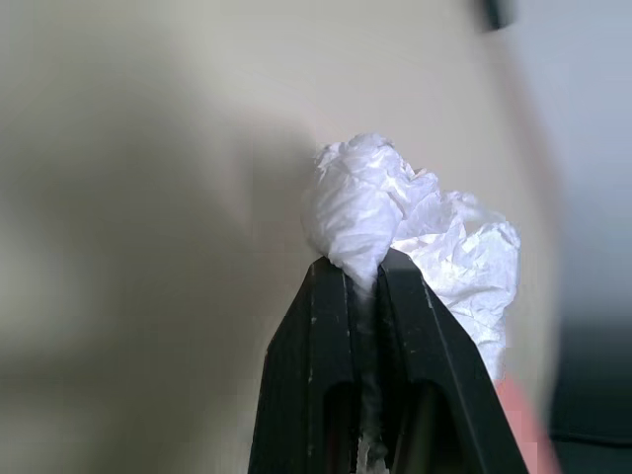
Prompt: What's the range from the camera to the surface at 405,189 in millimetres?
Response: 94

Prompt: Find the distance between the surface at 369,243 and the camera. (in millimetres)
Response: 76

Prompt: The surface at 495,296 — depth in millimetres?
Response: 117

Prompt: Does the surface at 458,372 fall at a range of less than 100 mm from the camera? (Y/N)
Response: Y

